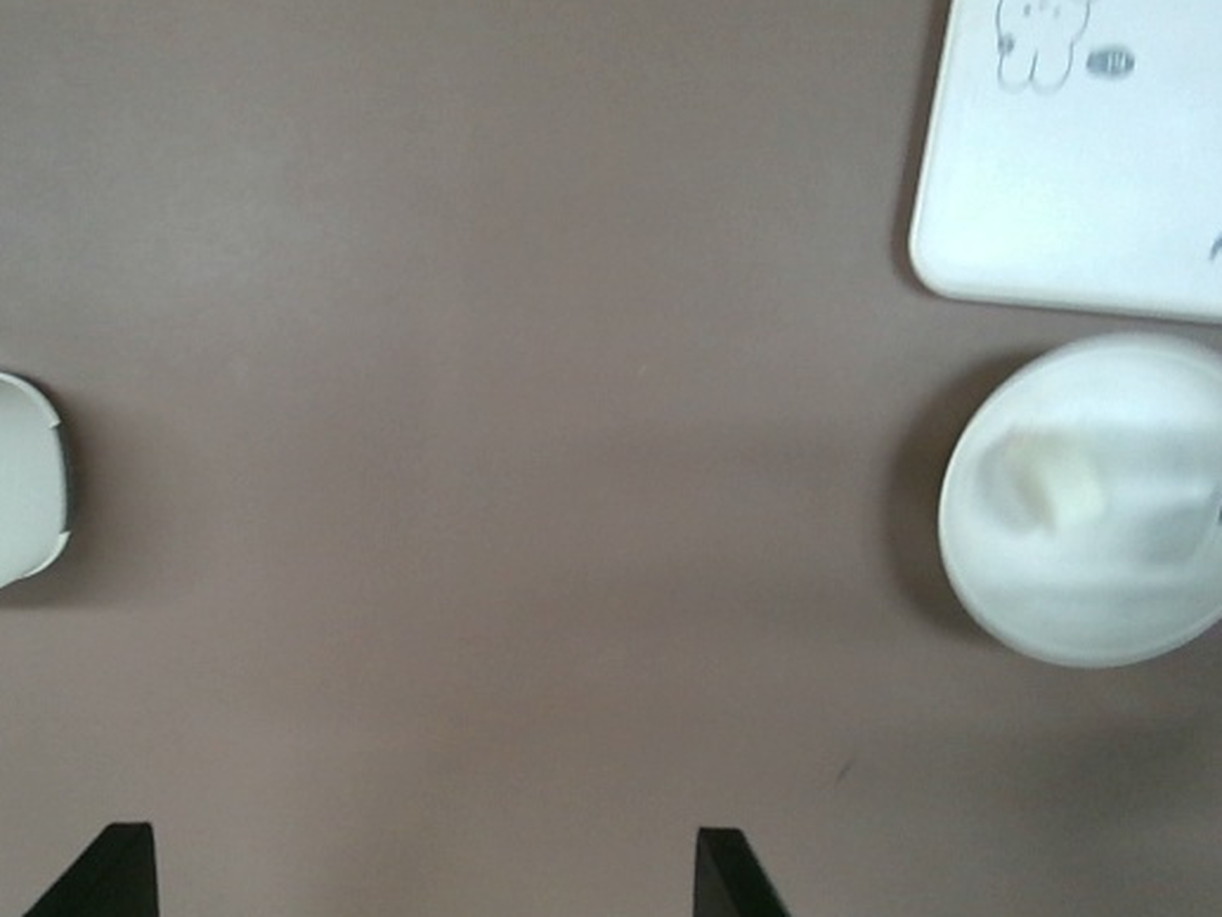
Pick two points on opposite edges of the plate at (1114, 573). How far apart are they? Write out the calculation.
True size: about 21.7 cm
Opposite edges: (1083, 341), (1083, 667)
Size in the image = 667 - 341 = 326 px
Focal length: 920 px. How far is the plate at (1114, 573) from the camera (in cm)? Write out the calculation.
Distance from the camera = focal length * true size / size in the image = 920 * 21.7 / 326 = 61.2 cm
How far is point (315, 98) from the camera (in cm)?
54.9
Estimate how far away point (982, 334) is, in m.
0.576
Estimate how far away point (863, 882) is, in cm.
66.6
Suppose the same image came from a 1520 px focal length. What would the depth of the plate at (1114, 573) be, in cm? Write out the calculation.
Distance from the camera = focal length * true size / size in the image = 1520 * 21.7 / 326 = 101.2 cm
